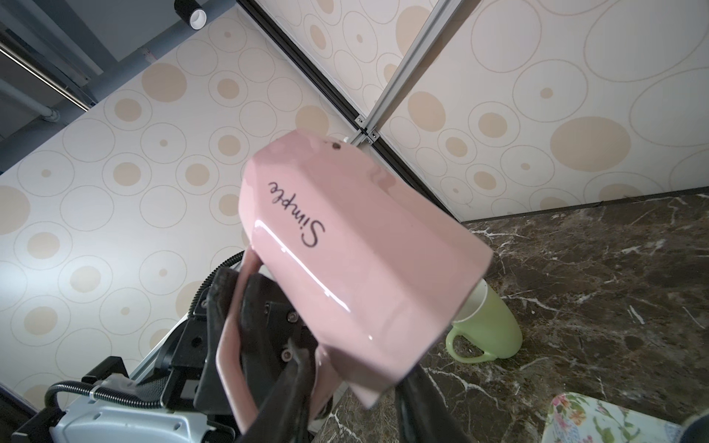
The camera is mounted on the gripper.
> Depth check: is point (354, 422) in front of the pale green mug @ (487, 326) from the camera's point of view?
no
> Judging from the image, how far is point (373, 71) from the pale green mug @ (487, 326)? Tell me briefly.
I get 0.574 m.
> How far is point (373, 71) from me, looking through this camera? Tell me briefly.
It's 0.618 m away.
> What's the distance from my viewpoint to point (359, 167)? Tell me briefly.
The depth is 0.108 m.
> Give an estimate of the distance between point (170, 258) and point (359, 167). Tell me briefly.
I'd say 0.717 m.
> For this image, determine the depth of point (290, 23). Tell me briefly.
0.704 m or so.
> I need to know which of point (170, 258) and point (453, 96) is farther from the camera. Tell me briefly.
Point (170, 258), I'd say.
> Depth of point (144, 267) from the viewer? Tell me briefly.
0.618 m from the camera.
